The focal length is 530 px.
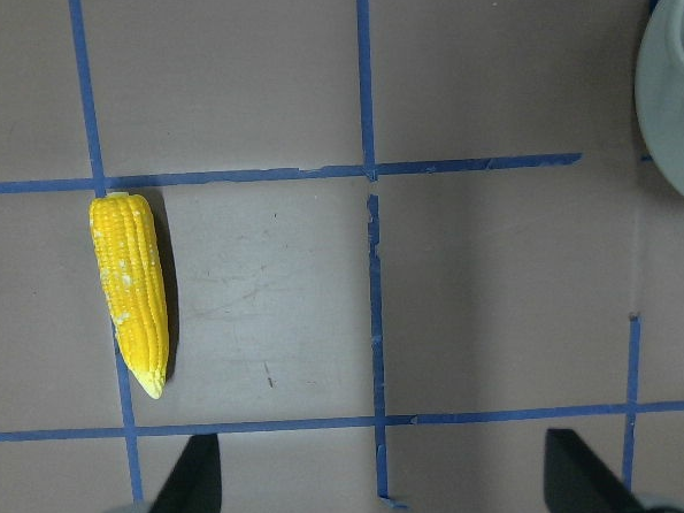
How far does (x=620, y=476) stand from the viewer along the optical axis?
52.8cm

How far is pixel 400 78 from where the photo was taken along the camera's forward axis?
454mm

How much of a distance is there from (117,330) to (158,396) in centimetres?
7.3

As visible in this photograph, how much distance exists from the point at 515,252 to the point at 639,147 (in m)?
0.138

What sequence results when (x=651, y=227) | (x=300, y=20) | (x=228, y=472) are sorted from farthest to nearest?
(x=228, y=472)
(x=651, y=227)
(x=300, y=20)

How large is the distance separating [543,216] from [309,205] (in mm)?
208

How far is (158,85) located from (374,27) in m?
0.190

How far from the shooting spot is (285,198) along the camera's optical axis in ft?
1.551

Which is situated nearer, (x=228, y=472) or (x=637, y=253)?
(x=637, y=253)

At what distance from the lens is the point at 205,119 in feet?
1.506

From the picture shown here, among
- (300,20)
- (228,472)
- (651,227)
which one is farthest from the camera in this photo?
(228,472)

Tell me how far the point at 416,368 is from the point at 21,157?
0.404m

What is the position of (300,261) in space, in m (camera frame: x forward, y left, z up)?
(0.484, 0.038, -0.005)

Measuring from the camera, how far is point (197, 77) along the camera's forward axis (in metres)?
0.452

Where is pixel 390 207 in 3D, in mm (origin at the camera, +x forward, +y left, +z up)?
(475, -43, 44)

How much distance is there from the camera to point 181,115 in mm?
458

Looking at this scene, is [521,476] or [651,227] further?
[521,476]

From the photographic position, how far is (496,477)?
1.730ft

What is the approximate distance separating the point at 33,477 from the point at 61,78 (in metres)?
0.384

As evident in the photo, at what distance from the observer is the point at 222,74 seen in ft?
1.482

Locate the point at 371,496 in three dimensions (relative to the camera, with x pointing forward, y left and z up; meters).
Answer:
(0.530, -0.030, -0.238)

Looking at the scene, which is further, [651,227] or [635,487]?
[635,487]

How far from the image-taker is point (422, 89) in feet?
1.495
